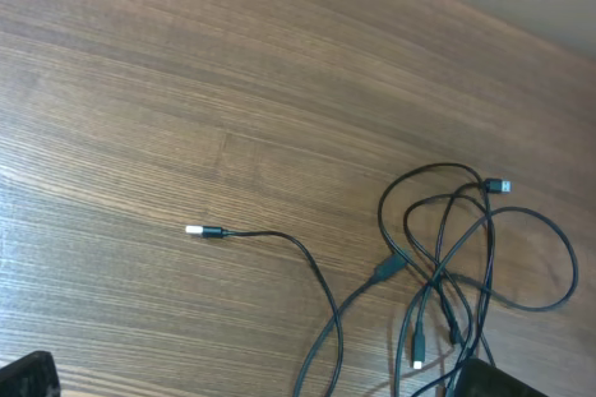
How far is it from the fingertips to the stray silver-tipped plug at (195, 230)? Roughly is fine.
26cm

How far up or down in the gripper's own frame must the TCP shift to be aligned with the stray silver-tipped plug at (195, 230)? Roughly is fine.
down by 8cm

